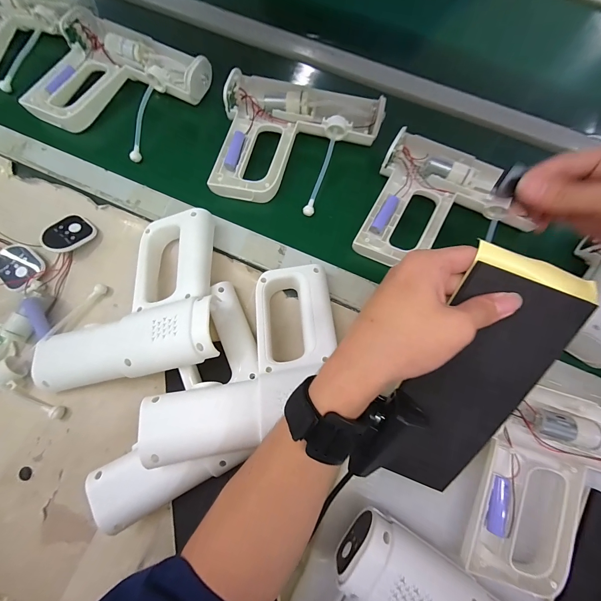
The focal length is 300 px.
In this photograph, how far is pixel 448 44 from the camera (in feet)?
2.755

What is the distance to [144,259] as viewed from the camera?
361mm

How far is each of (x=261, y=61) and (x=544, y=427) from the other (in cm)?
73.1

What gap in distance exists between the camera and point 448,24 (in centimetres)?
80.6

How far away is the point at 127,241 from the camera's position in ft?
1.300

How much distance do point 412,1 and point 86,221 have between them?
3.239ft

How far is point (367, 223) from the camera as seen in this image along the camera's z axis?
37.9 cm

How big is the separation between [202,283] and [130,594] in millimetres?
256

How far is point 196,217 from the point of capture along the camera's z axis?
0.356m

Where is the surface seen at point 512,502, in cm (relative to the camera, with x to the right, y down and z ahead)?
(20.3, 19.3, 29.4)

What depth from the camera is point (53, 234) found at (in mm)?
378

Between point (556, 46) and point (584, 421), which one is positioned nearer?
point (584, 421)

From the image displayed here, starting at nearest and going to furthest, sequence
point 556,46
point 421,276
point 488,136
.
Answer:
point 421,276 < point 488,136 < point 556,46

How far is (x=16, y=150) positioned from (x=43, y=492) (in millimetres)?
445

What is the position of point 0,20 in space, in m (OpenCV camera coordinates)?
(-0.468, -0.437, 0.459)

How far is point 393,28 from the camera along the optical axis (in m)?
0.845

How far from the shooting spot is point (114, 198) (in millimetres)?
404

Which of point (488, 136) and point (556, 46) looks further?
point (556, 46)

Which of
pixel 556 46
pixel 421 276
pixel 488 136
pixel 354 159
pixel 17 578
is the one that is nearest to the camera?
pixel 421 276

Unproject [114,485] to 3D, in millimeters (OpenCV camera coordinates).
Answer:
(-173, 171, 282)

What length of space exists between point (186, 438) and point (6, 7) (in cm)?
70.6

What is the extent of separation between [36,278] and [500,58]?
1186mm

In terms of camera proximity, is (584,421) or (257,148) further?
(257,148)
